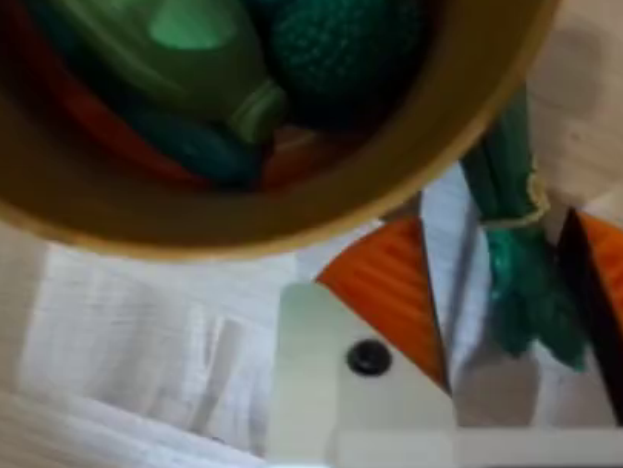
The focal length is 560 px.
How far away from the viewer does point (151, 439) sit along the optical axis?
0.197 meters

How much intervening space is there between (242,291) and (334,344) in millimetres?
82

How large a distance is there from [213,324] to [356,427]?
10.5 cm

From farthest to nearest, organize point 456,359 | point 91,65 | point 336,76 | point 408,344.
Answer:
1. point 456,359
2. point 91,65
3. point 336,76
4. point 408,344

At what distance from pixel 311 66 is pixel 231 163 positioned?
0.048 m

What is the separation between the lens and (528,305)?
0.575ft

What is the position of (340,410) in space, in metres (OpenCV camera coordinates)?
(0.005, 0.032, 0.101)

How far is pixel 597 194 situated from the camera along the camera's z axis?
0.191m

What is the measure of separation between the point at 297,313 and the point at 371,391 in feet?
0.090

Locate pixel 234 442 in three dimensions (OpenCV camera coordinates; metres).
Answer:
(-0.027, 0.073, 0.198)

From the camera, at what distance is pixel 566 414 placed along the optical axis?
19.9 cm

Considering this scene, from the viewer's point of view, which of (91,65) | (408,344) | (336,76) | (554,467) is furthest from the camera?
(91,65)

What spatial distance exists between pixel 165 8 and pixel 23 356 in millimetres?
130

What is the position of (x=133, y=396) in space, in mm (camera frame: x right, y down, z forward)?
(-60, 55, 195)

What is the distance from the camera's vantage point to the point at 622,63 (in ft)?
0.613

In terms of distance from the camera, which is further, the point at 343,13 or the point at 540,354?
the point at 540,354

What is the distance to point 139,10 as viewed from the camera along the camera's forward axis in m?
0.123

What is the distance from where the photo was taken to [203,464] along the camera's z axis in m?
0.198

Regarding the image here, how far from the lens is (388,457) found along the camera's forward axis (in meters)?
0.090

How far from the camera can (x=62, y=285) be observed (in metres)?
0.191

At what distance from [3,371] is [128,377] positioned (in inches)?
1.58

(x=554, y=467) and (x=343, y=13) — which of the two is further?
(x=343, y=13)

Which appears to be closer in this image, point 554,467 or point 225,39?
point 554,467
